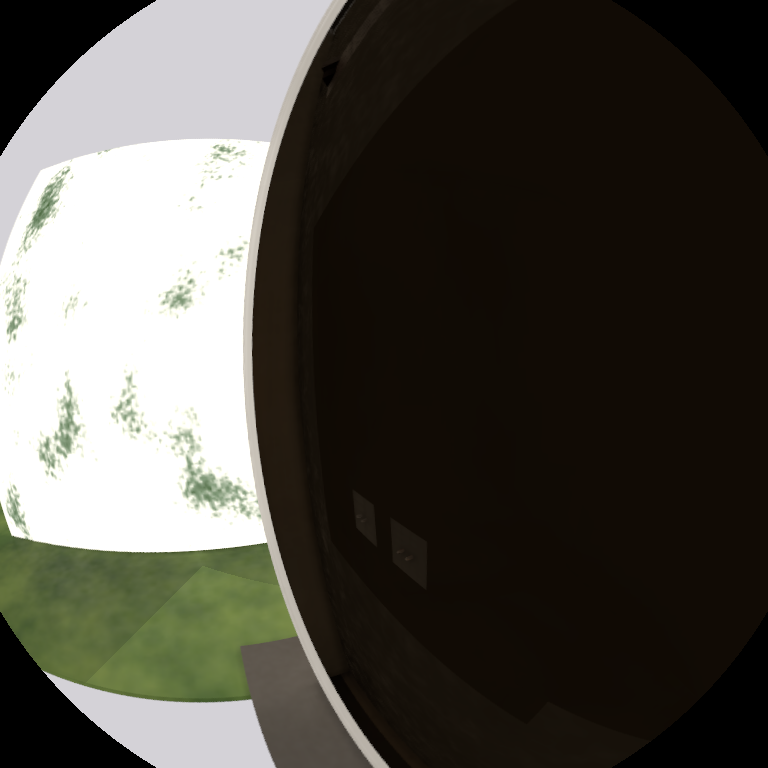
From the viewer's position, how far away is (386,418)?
32.1 centimetres

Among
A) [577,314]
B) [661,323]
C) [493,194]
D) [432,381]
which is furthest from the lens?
[432,381]

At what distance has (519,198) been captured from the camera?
142 mm

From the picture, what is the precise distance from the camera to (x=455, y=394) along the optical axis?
0.720ft

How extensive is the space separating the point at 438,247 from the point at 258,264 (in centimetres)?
66.3

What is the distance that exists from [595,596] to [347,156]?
27.89 inches

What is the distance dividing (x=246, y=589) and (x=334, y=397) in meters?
1.857

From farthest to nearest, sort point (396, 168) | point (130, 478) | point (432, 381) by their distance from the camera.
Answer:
point (130, 478) → point (396, 168) → point (432, 381)

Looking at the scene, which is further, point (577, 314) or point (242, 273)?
point (242, 273)

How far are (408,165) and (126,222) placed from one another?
2938mm

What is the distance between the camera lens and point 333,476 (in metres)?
0.520

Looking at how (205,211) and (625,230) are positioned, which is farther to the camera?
(205,211)

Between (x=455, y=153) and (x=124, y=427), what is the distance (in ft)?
8.445

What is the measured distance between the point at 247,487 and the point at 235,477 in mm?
135

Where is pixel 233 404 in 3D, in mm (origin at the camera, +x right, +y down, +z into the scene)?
(-1224, 167, 1950)

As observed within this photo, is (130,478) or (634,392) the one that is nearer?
(634,392)

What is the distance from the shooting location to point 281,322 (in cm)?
71.9

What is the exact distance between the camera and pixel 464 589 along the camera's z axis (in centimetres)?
20.4

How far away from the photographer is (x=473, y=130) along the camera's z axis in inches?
6.21

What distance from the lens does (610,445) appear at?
10.9cm

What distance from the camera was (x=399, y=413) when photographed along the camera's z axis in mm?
296

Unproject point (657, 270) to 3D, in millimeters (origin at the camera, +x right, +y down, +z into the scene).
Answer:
(139, -57, 76)

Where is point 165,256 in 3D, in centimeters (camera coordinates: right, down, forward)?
(-190.2, -111.0, 160.6)
